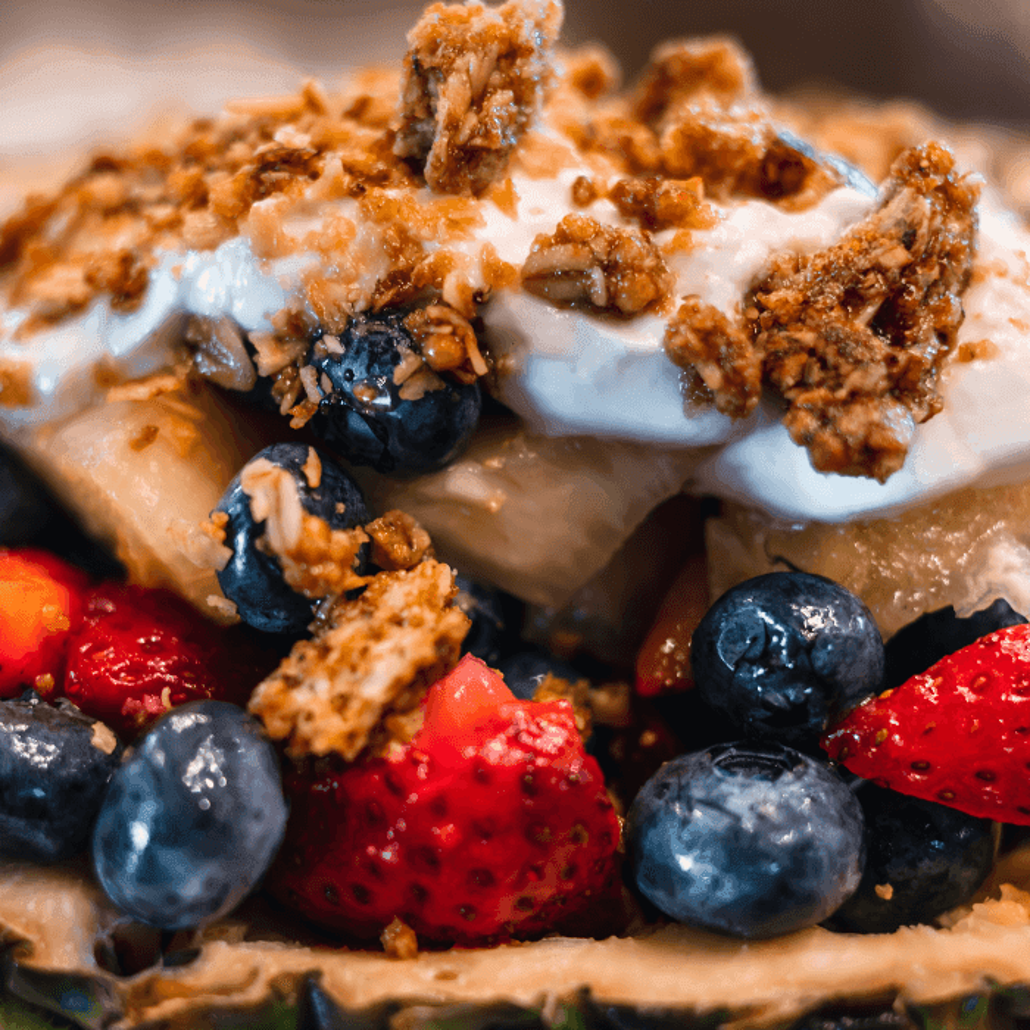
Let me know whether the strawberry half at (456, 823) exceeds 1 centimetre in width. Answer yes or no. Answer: Yes
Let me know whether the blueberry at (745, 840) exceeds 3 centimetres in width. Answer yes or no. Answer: No
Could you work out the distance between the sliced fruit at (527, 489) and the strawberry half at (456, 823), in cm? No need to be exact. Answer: 3 centimetres
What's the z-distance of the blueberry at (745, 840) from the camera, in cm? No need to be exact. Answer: 9 centimetres
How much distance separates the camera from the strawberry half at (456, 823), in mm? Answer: 93 millimetres
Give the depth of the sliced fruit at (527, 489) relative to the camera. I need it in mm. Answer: 106 millimetres
